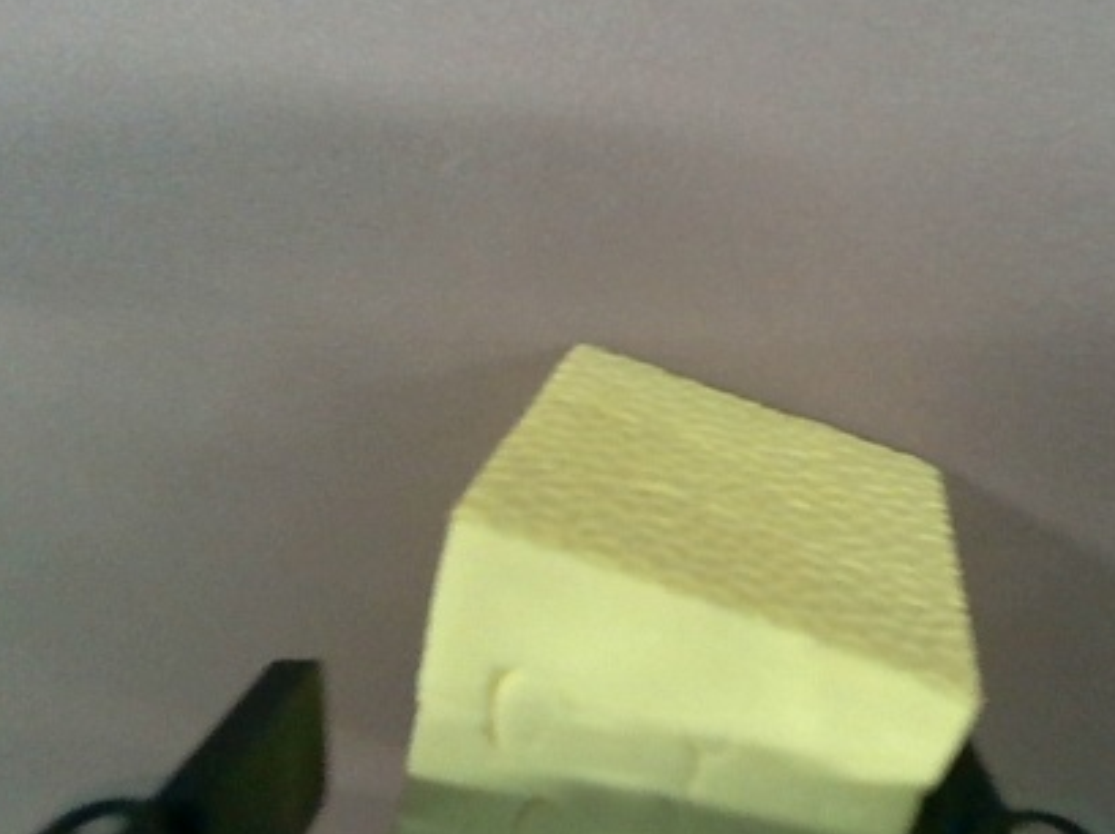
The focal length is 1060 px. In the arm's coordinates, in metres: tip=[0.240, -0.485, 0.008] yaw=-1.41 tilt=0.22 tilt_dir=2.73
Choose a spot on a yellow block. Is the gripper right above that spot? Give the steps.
Yellow block: pixel (701, 669)
Going straight down, the gripper lands at: (604, 732)
Offset right in the picture ≈ 0.019 m
Offset up in the picture ≈ 0.038 m
Picture right, in the arm's axes = (cos(yaw), sin(yaw)) = (cos(-1.41), sin(-1.41)) = (0.160, -0.987)
Picture up, in the arm's axes = (-sin(yaw), cos(yaw)) = (0.987, 0.160)
Move = offset right · picture right + offset up · picture up = 0.019 · (0.160, -0.987) + 0.038 · (0.987, 0.160) = (0.041, -0.013) m
Target = tip + move = (0.240, -0.485) + (0.041, -0.013) = (0.281, -0.498) m
Distance to move = √(0.041² + (-0.013)²) = 0.043 m
Lined up (within 0.02 m)? 0.043 ≥ 0.02, so no
